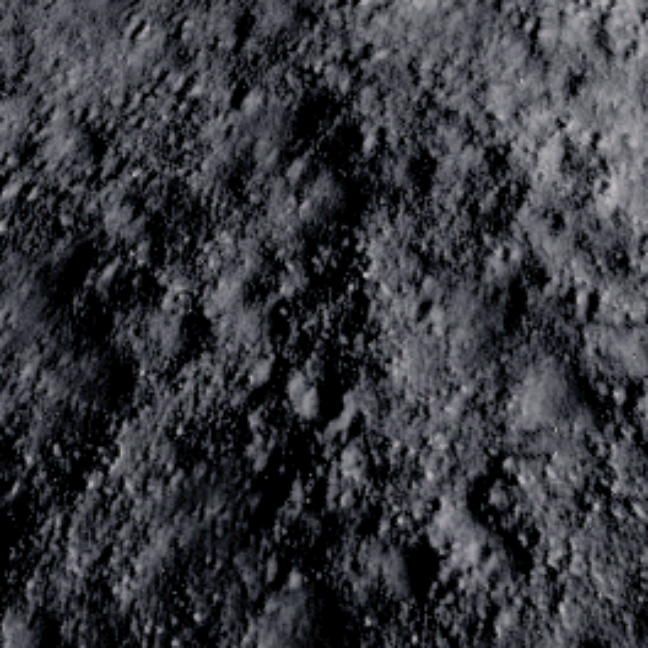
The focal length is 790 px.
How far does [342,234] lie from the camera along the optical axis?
10974mm

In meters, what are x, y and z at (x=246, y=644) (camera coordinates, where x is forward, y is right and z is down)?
(8.04, -0.82, 3.43)

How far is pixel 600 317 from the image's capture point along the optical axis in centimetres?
1019

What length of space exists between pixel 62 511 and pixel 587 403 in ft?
20.9

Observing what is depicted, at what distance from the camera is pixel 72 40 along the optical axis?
13066 mm

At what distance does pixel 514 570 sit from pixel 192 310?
5129 mm

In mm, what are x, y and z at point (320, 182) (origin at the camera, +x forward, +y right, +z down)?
(11479, -57, -1946)

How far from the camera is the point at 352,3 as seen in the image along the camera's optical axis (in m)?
13.6

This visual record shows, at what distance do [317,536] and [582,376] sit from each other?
3.85m

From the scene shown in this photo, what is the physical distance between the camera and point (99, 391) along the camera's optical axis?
9692mm

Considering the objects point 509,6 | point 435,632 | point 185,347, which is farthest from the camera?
point 509,6

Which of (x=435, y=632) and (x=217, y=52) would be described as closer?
(x=435, y=632)

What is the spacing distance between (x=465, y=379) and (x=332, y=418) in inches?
67.9

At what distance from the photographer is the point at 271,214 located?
36.6ft

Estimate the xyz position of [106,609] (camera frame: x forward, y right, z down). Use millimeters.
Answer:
(8289, -2381, 3157)

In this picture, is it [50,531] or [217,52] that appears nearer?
[50,531]

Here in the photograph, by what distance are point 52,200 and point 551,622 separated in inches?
337

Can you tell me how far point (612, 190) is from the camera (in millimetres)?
11400

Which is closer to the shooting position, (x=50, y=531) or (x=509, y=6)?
(x=50, y=531)

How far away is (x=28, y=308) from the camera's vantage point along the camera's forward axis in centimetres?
1036

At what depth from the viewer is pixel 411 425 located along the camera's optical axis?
30.7 feet

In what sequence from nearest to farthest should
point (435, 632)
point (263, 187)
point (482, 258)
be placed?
point (435, 632)
point (482, 258)
point (263, 187)

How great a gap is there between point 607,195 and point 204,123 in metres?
5.93
